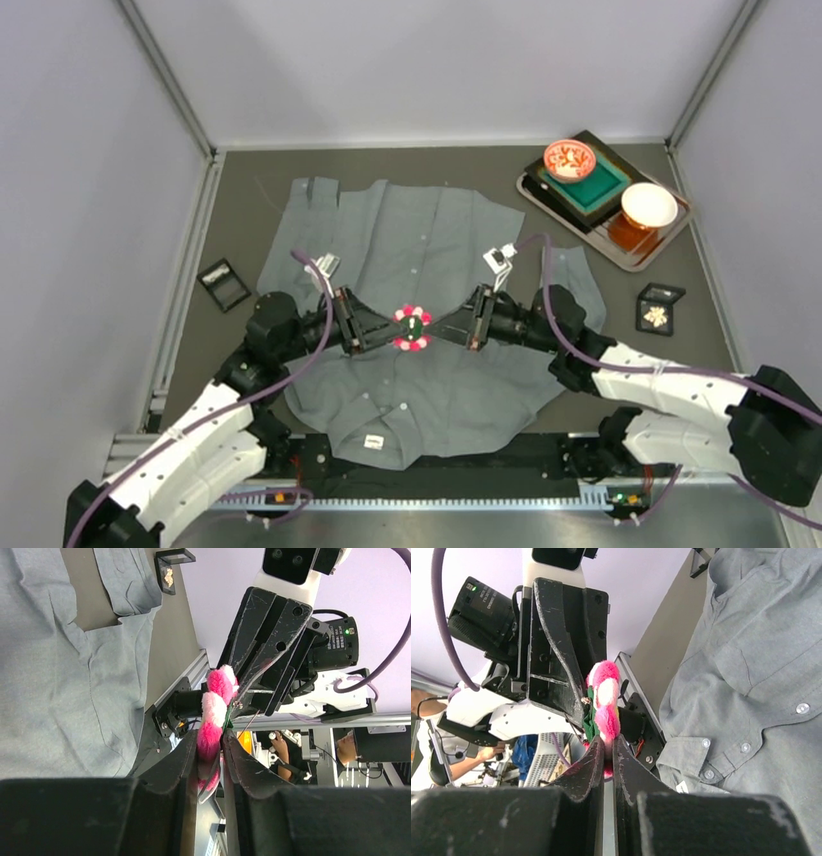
Exercise: find the lateral displacement from the fingertips to the garment at pixel (51, 662). -> left: 17.0 cm
Exercise: find the lateral displacement from the fingertips to the brooch at pixel (215, 708). -> right: 0.3 cm
remaining gripper advance to the garment at pixel (51, 662)? -> 11.9 cm
